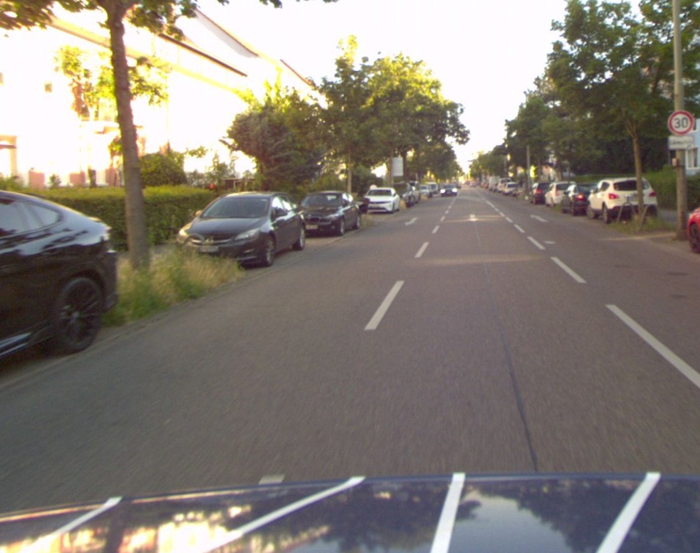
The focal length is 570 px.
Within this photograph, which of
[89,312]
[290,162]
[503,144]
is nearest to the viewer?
[89,312]

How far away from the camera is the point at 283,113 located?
2759 cm

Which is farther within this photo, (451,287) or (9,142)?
(9,142)

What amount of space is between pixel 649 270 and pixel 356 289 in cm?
526

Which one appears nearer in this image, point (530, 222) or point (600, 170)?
point (530, 222)

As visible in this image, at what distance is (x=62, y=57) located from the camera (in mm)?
24802

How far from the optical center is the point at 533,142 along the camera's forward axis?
39.9m

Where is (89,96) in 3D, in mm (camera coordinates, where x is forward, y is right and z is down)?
(25570, -10519, -7587)

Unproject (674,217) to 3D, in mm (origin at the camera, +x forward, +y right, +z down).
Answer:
(19655, 12222, -2042)

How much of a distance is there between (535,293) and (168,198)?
42.3 ft

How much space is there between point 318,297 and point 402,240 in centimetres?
823

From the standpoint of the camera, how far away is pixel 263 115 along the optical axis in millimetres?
26634

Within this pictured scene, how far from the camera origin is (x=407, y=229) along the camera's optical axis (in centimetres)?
2068

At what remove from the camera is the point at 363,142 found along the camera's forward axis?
22.7 metres

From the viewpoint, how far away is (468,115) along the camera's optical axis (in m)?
49.1

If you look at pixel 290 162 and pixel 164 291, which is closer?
pixel 164 291

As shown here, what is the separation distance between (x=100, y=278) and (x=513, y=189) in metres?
60.2

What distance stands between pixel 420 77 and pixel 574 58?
27058mm

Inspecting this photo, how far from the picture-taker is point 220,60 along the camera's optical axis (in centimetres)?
4031

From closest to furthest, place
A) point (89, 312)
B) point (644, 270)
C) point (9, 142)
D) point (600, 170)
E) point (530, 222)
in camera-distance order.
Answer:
point (89, 312) → point (644, 270) → point (530, 222) → point (9, 142) → point (600, 170)

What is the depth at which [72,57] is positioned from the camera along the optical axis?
2485 cm

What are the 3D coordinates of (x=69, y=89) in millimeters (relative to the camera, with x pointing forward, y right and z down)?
(25534, -11277, -7859)

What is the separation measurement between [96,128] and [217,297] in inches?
773
